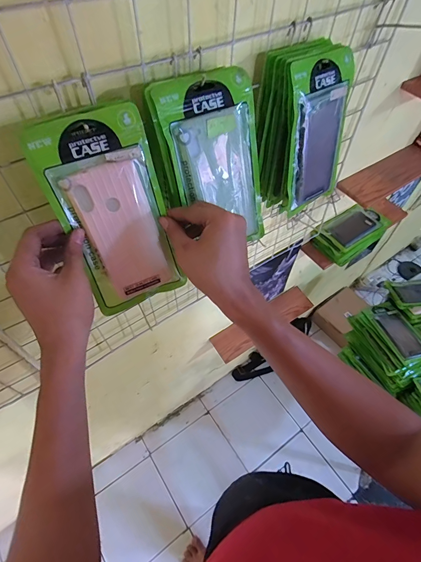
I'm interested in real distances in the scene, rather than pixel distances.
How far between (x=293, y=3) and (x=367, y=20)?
0.522 ft

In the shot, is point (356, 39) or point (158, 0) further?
point (356, 39)

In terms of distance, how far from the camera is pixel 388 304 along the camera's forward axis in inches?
40.25

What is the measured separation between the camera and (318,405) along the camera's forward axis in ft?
1.118

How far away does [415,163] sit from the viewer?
0.914m

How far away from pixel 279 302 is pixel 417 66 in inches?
28.43

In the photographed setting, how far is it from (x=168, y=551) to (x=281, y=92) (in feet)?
4.703

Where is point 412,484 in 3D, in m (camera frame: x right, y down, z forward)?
(0.192, 0.193, 0.298)

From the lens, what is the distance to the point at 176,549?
1137mm

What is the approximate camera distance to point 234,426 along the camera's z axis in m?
1.381

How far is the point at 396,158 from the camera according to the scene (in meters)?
0.923

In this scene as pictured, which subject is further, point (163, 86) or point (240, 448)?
point (240, 448)

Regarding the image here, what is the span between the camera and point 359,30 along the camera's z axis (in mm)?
470

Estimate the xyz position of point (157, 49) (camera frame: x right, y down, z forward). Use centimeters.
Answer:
(-5.6, -24.4, 33.2)

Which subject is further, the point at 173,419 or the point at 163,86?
the point at 173,419

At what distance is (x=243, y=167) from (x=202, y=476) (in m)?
1.272

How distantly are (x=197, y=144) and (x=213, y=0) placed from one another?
14.6 centimetres

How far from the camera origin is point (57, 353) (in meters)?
0.284

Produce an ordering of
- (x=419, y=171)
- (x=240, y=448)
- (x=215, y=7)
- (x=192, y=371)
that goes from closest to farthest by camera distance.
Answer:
(x=215, y=7), (x=419, y=171), (x=192, y=371), (x=240, y=448)

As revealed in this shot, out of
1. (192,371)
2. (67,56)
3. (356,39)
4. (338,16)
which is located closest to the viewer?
(67,56)

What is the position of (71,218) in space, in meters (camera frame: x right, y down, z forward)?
(-0.144, -0.065, 0.325)

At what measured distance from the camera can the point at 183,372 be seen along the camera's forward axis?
3.884ft

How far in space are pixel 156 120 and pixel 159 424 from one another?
1.344 meters
